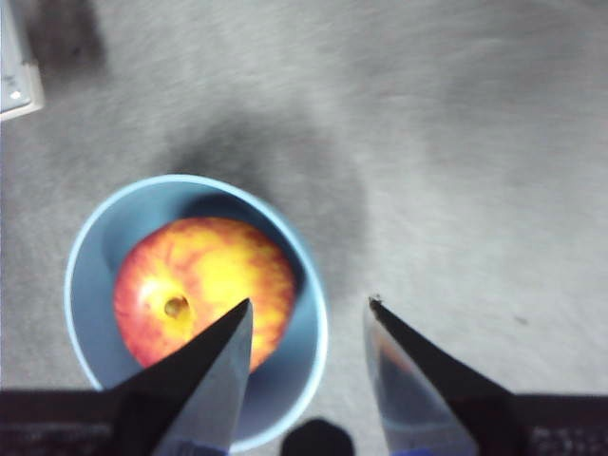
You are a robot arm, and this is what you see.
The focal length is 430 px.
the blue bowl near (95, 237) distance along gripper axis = 61 millimeters
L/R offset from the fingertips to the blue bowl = left: 96 millimeters
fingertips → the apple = 60 millimeters
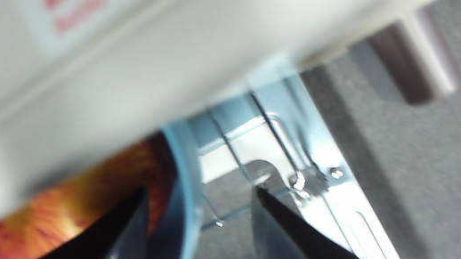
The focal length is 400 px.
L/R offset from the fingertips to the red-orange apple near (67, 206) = left: 41 millimeters
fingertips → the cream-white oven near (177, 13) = 97 millimeters
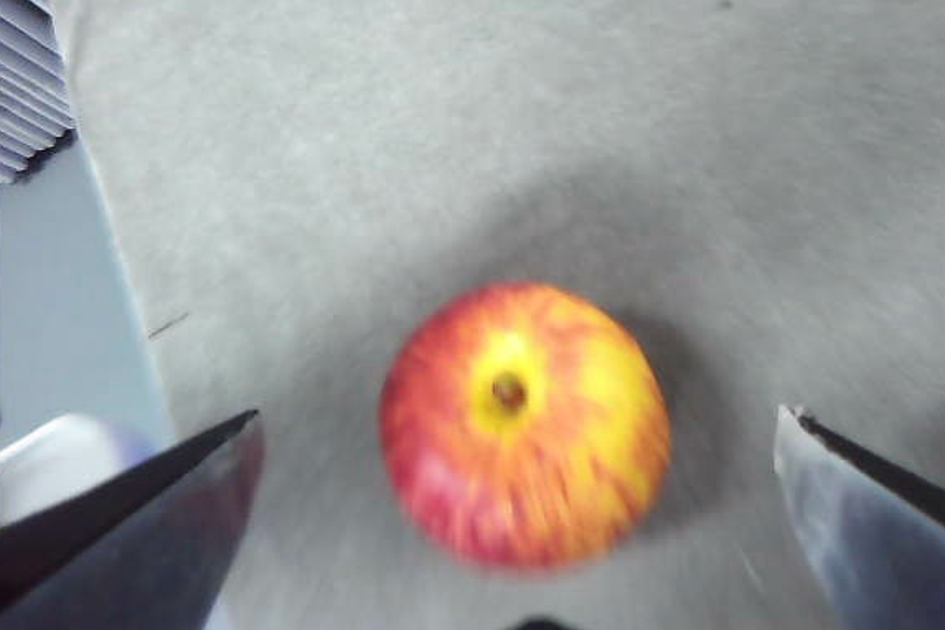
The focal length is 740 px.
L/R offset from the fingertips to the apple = left: 1 millimeter
